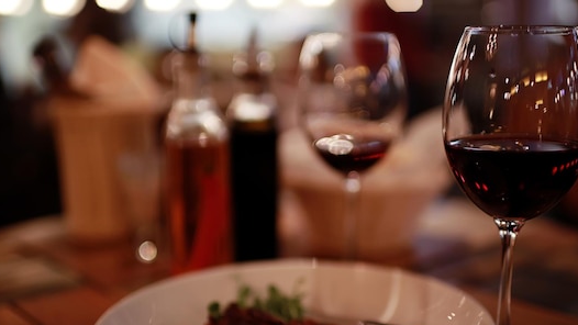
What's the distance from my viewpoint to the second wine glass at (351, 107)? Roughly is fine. Approximately 82 centimeters.
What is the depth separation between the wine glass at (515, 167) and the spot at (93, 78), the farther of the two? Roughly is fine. Approximately 34 centimeters.
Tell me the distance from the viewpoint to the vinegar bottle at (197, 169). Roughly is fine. Approximately 79 centimeters.
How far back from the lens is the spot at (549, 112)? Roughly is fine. Approximately 59 centimeters.
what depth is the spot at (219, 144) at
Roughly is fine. Approximately 79 centimeters.
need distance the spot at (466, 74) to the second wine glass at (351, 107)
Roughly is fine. Approximately 23 centimeters.
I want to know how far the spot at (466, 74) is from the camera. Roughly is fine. Approximately 60 centimeters.
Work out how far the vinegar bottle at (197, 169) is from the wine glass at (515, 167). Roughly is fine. Approximately 29 centimeters.
